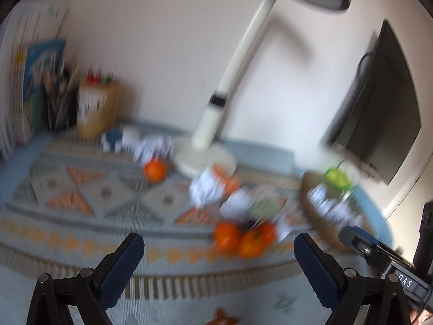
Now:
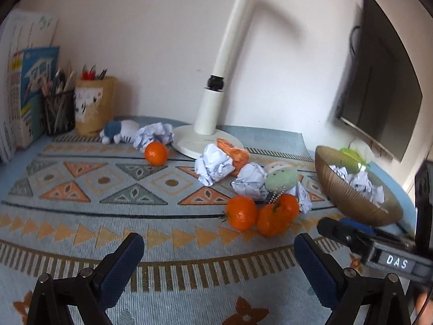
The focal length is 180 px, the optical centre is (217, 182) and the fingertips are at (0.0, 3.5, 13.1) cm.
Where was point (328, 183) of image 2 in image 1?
[309, 209]
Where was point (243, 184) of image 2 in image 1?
[231, 209]
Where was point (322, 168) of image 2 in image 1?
[305, 196]
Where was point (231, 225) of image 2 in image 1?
[216, 246]
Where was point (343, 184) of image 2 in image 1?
[322, 212]
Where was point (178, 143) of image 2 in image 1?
[176, 157]
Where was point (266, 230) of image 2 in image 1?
[246, 253]
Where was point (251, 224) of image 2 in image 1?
[233, 248]
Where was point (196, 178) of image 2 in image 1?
[189, 198]
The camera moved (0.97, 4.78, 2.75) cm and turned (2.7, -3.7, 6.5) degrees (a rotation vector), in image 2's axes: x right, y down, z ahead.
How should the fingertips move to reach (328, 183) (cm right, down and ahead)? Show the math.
In image 1: (309, 209)
Lens distortion: too large to triangulate
Depth ≈ 28.3 cm
Right of the camera ≈ 20.1 cm
Down from the camera ≈ 0.2 cm
Offset = (right, down, depth) - fingertips = (20.1, 0.2, 28.3) - (0.0, 3.5, 13.1) = (20.1, -3.3, 15.2) cm
If I closed now, would that point be between the fingertips? no
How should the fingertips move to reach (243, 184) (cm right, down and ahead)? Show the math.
In image 1: (231, 209)
Lens distortion: small
With the camera's turn undone = (231, 209) rotated by (-2.7, 3.7, -6.5) degrees = (246, 216)
Shift in y = 216 - 184 = 32 px
Pixels from centre = 216 - 182 = 34 px
Depth = (focal length × move down - pixels from centre × move ahead) / shift = (180 × 4.78 - 34 × 2.75) / 32 = (860.4 - 93.5) / 32 = 766.9 / 32 = 24.0 cm
Right of the camera = (x - centre x) × depth / focal length = (243 - 217) × 24.0 / 180 = 3.5 cm
Down from the camera = (y - centre y) × depth / focal length = (184 - 182) × 24.0 / 180 = 0.3 cm
Offset = (right, down, depth) - fingertips = (3.5, 0.3, 24.0) - (0.0, 3.5, 13.1) = (3.5, -3.2, 10.9) cm
If I closed now, would that point be between the fingertips? no
